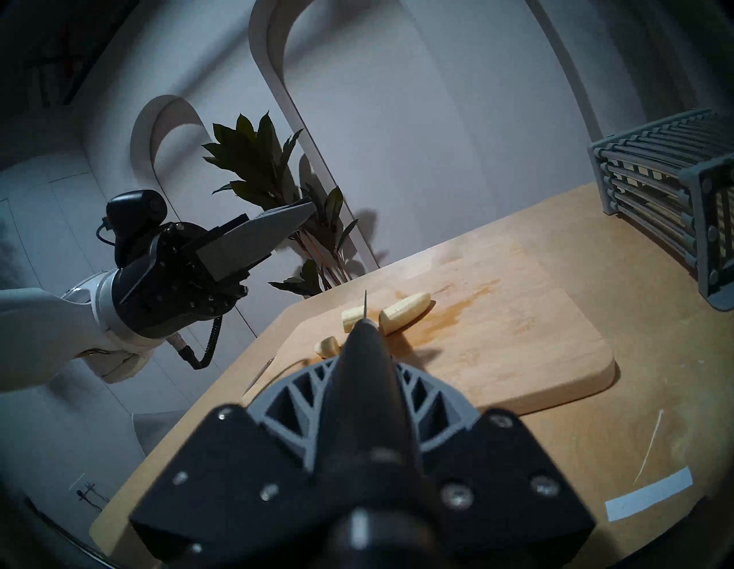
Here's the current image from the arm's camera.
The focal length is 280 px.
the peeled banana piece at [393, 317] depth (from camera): 28.7 centimeters
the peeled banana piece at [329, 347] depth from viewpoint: 29.0 centimeters
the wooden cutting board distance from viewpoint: 21.3 centimeters
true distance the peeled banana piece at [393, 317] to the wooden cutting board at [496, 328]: 10.4 centimeters
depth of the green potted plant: 127.9 centimeters
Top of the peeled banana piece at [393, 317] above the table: 3.8 centimeters
